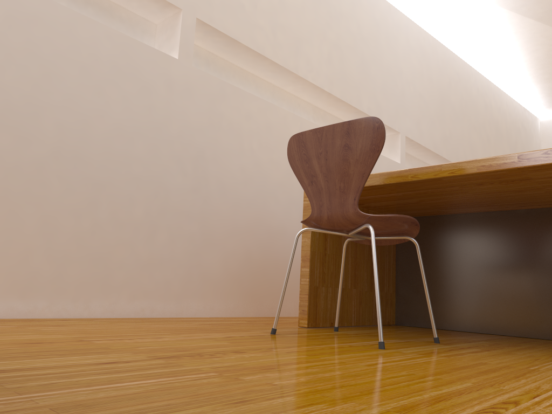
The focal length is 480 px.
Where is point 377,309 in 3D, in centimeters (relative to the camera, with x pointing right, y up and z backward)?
(29, -29, -136)

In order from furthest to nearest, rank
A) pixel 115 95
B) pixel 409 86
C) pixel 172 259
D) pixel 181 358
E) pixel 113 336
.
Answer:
pixel 409 86, pixel 172 259, pixel 115 95, pixel 113 336, pixel 181 358

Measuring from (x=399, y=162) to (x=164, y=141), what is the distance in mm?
2268

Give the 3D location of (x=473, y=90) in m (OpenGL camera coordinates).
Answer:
(2.17, 1.29, -5.27)

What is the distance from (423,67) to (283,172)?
2.30m

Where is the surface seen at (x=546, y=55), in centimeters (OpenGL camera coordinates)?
(319, 179, -564)

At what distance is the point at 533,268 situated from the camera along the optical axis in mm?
2068

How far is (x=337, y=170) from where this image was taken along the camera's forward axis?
1.54 metres

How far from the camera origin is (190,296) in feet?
7.32

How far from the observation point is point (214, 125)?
242cm

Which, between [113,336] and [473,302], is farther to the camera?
[473,302]

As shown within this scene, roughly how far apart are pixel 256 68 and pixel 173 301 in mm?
1511

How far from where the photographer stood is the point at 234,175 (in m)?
2.50

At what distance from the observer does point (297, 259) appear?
9.28 feet

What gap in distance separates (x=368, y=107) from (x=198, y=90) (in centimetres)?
163

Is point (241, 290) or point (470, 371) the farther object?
point (241, 290)

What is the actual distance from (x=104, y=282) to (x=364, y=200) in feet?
3.79

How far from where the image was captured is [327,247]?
2.08 metres

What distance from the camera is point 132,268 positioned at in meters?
2.02

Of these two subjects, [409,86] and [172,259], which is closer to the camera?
[172,259]

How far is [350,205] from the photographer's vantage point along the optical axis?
4.96 ft

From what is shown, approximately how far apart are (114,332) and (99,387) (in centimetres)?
77

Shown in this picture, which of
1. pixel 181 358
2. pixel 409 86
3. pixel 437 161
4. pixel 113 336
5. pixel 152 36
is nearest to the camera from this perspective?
pixel 181 358
